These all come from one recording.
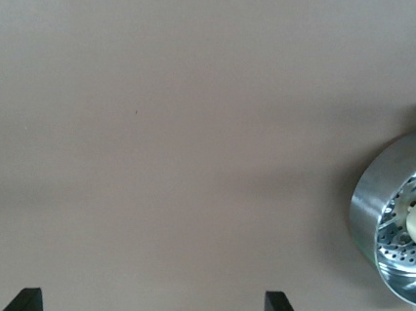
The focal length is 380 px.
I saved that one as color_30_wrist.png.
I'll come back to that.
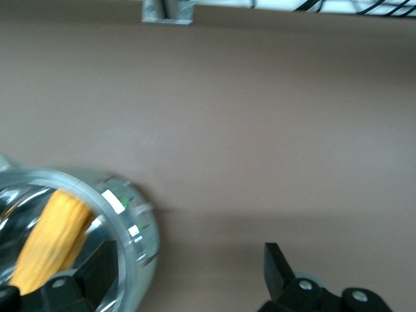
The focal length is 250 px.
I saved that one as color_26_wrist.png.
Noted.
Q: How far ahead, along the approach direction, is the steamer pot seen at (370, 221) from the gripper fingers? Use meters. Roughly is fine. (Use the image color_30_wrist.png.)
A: 0.30 m
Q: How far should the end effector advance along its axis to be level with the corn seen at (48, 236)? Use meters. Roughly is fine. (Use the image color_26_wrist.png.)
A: 0.14 m
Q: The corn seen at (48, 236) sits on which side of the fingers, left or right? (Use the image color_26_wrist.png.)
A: left
